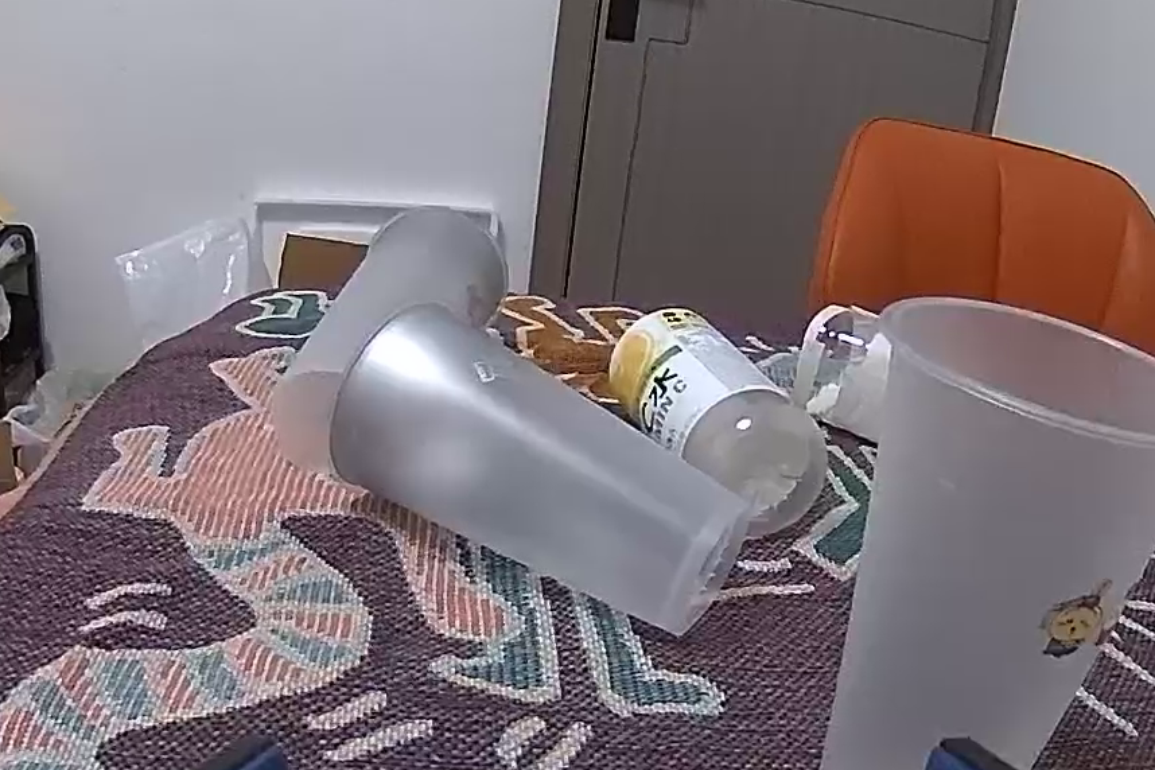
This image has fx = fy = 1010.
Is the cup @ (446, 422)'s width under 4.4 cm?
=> No
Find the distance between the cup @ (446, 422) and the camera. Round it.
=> Looks like 36 cm.
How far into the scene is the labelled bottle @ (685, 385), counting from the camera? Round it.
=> It's roughly 43 cm from the lens.
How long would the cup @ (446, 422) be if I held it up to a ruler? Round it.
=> 16 cm.
